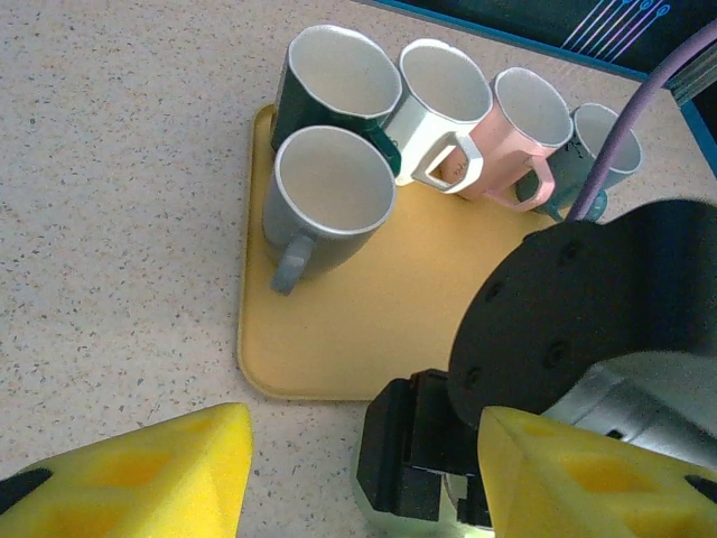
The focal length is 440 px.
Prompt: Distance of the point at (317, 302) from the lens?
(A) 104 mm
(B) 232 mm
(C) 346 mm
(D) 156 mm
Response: (C)

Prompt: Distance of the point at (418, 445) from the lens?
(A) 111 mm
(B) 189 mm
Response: (B)

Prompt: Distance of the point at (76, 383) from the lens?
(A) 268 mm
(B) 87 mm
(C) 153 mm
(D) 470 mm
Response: (A)

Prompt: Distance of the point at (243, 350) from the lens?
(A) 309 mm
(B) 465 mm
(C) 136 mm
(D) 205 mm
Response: (A)

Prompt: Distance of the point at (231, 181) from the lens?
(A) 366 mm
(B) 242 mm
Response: (A)

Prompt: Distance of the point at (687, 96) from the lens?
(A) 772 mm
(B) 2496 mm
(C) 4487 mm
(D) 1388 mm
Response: (A)

